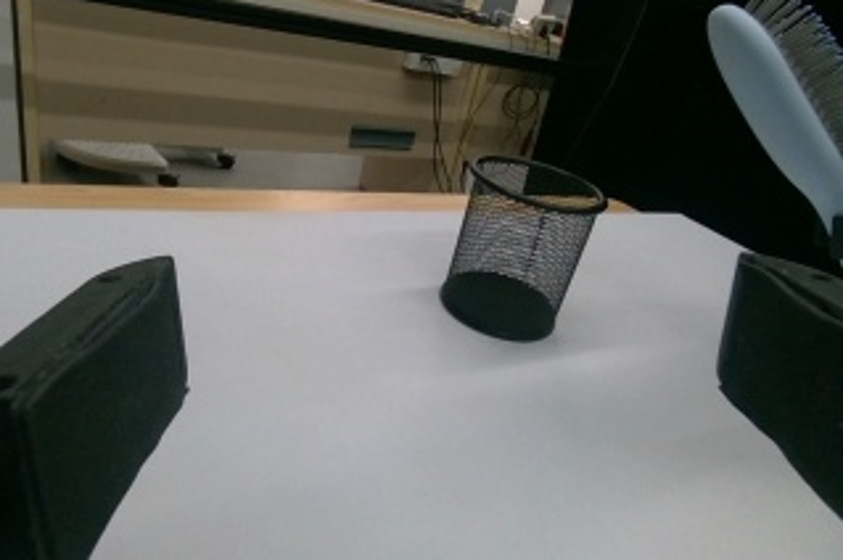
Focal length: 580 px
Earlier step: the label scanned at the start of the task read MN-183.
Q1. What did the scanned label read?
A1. MN-183

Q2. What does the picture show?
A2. A robot gripper's view of a white tabletop with a black mesh holder on it, a light blue bristled brush at the right, and a room with a bench and cables behind.

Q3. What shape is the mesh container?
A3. It is roughly cylindrical, with a round open top.

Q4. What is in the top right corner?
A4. A light blue brush

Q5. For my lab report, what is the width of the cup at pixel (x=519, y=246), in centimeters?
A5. About 7.6 centimetres

